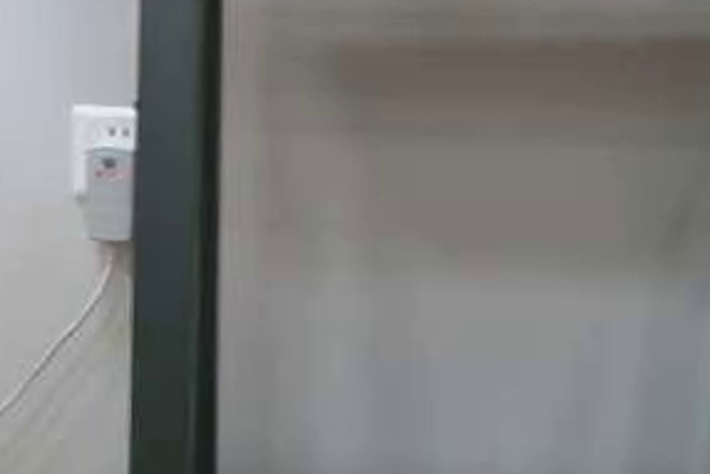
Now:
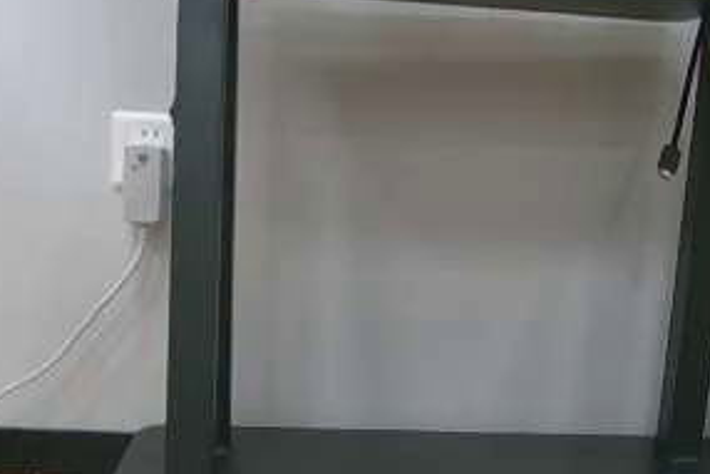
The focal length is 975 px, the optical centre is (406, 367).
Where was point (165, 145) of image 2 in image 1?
[134, 143]
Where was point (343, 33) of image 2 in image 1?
[353, 10]
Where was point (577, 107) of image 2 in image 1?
[634, 100]
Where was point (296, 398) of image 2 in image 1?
[297, 448]
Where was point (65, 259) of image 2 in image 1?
[20, 283]
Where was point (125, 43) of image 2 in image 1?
[88, 23]
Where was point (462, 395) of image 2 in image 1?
[495, 444]
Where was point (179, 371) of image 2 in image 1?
[144, 438]
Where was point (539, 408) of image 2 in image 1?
[586, 458]
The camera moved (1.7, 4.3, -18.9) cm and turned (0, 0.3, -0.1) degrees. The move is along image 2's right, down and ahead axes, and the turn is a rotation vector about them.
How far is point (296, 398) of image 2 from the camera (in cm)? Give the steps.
In image 1: (297, 448)
Lens distortion: small
Corrected for the turn = (297, 448) rotated by (0, -0.3, 0.1) degrees = (292, 448)
Parallax in y = 448 - 398 = 50 px
Pixels from centre = 448 - 367 = 81 px
Depth = (focal length * move down - pixels from centre * move ahead) / parallax = (975 * 4.3 - 81 * (-18.9)) / 50 = (4192.5 - (-1530.9)) / 50 = 5723.4 / 50 = 114.5 cm
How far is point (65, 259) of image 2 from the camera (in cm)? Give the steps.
In image 1: (20, 283)
Lens distortion: small
Corrected for the turn = (20, 283) rotated by (0, -0.3, 0.1) degrees = (14, 282)
Parallax in x = 14 - 65 = -51 px
Pixels from centre = 14 - 406 = -392 px
Depth = (focal length * move right - pixels from centre * move ahead) / parallax = (975 * 1.7 - (-392) * (-18.9)) / (-51) = (1657.5 - 7408.8) / (-51) = -5751.3 / (-51) = 112.8 cm
